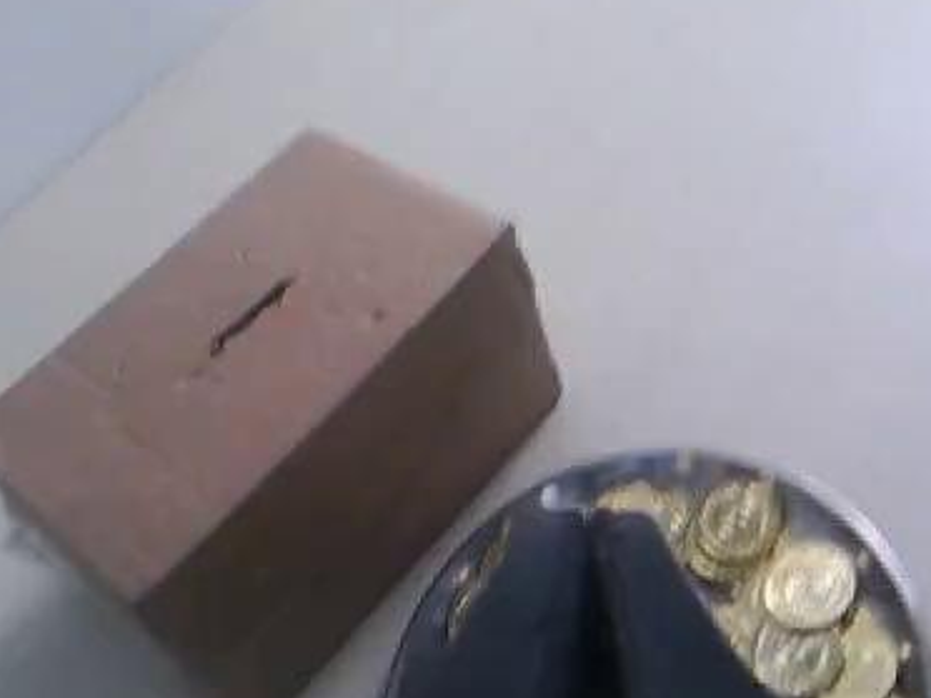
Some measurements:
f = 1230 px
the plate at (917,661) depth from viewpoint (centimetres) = 43.5
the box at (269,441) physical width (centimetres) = 19.2
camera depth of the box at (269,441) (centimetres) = 44.2
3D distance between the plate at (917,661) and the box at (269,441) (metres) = 0.242
